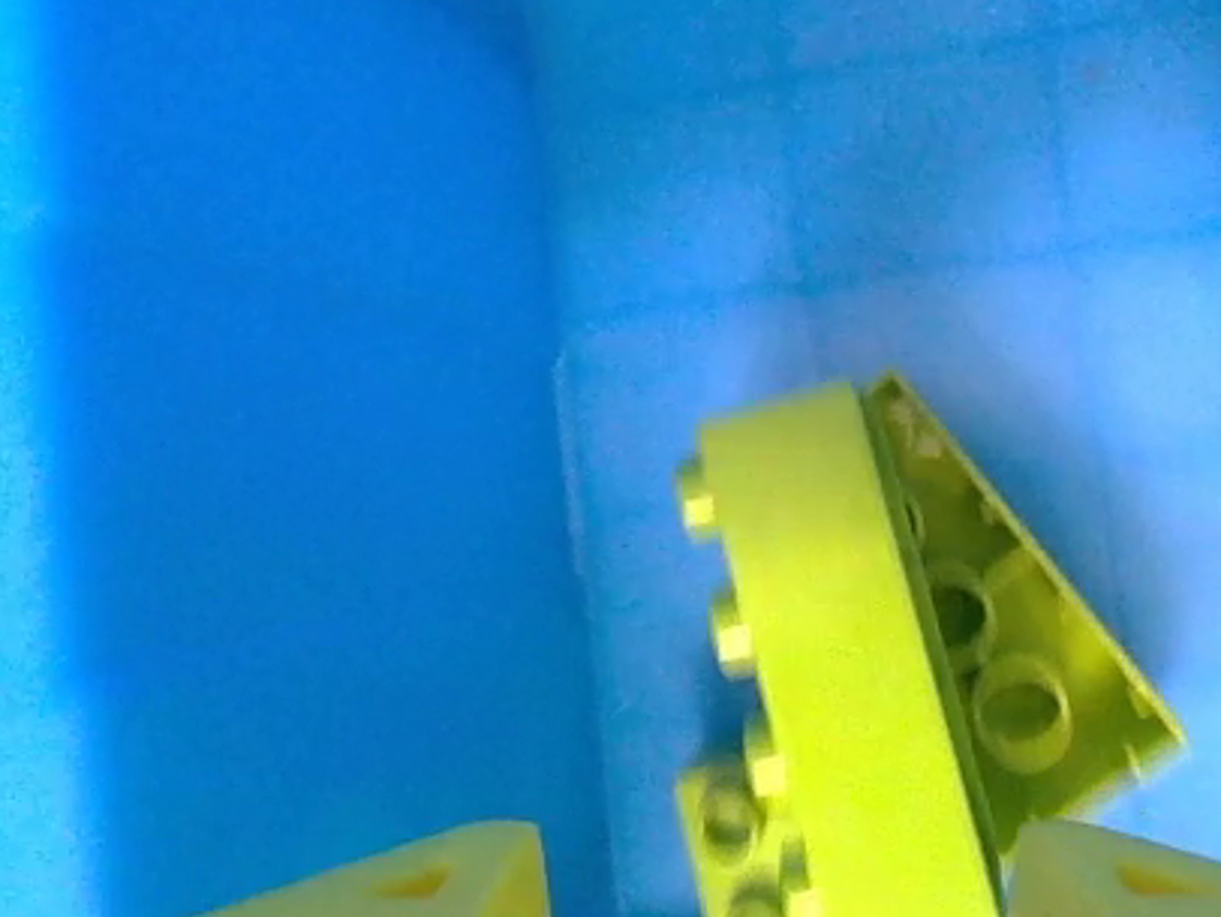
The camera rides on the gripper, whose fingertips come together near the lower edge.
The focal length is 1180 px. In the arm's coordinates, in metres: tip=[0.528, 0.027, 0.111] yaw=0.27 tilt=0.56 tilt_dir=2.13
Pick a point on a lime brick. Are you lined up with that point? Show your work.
Lime brick: at (831, 702)
Spot straight below the gripper: (837, 778)
Offset right in the picture ≈ -0.001 m
Offset up in the picture ≈ 0.009 m
Picture right, in the arm's axes = (cos(yaw), sin(yaw)) = (cos(0.27), sin(0.27)) = (0.964, 0.267)
Picture up, in the arm's axes = (-sin(yaw), cos(yaw)) = (-0.267, 0.964)
Move = offset right × picture right + offset up × picture up = -0.001 × (0.964, 0.267) + 0.009 × (-0.267, 0.964) = (-0.003, 0.008) m
Target = tip + move = (0.528, 0.027) + (-0.003, 0.008) = (0.525, 0.035) m
Length of the move = √((-0.003)² + 0.008²) = 0.009 m
Lined up (within 0.02 m)? 0.009 < 0.02, so yes
